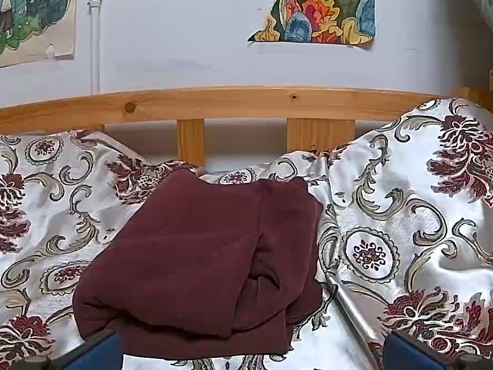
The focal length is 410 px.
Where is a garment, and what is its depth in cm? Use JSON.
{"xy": [210, 270], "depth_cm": 32.2}
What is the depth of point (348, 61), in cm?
70.1
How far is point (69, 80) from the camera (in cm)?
71.8
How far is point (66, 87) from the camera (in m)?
0.723
